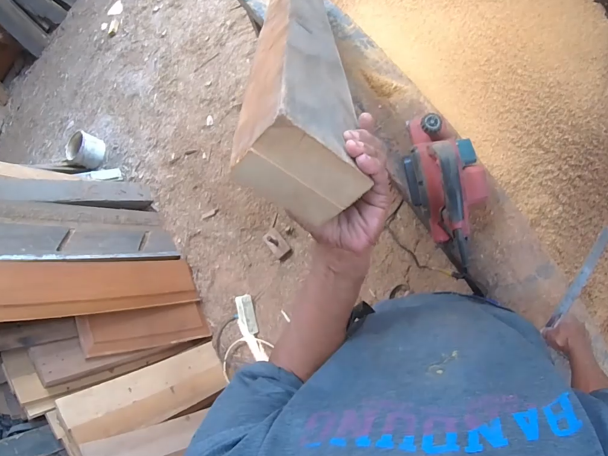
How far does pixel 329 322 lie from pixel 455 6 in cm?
111.9

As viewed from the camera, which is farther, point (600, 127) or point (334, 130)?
point (600, 127)

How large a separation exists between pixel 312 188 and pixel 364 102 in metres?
0.537

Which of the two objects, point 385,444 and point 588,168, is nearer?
point 385,444

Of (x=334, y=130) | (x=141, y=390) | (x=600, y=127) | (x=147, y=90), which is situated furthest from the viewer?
(x=147, y=90)

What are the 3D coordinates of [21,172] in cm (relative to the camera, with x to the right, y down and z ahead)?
(-113.2, -19.3, 114.7)

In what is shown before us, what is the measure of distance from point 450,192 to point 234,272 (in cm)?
109.2

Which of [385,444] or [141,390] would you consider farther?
[141,390]

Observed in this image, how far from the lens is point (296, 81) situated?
33.6cm

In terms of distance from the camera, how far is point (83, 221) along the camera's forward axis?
1280mm

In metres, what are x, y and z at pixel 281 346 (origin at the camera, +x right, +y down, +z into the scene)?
(-0.030, 0.143, 0.434)

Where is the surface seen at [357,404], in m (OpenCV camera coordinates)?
(0.041, 0.149, 0.286)

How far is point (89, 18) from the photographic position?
215.6 cm

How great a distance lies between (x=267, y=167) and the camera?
31.9 cm

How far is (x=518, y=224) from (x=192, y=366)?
1221 mm

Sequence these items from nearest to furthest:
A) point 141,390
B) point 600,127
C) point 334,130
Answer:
point 334,130 < point 600,127 < point 141,390

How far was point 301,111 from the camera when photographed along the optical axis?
1.006ft

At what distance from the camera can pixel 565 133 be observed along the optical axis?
0.761 m

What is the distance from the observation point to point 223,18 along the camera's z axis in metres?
1.798

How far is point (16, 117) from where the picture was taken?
7.290ft

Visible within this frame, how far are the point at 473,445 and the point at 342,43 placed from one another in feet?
2.814

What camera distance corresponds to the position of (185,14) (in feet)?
6.198

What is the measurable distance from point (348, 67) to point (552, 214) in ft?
2.293
